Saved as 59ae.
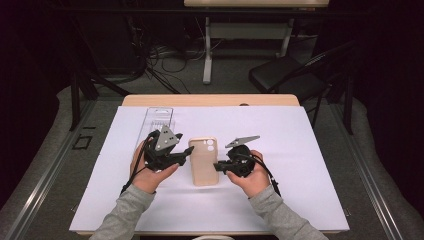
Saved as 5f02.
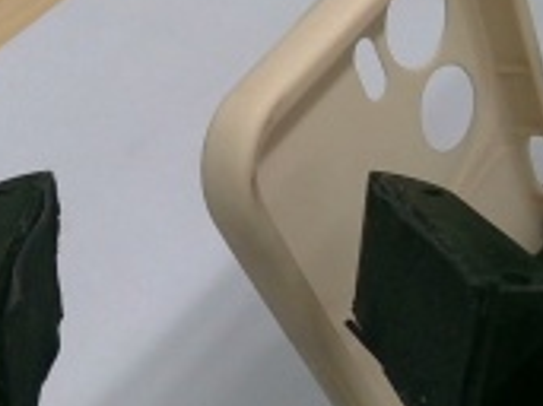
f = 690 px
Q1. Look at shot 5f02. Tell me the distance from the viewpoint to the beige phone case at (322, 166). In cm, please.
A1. ~13.0 centimetres

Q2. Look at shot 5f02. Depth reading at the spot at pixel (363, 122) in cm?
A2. ~13.6 centimetres

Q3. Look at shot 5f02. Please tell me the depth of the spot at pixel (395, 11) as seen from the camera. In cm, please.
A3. ~39.8 centimetres

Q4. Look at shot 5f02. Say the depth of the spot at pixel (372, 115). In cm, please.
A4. ~13.7 centimetres

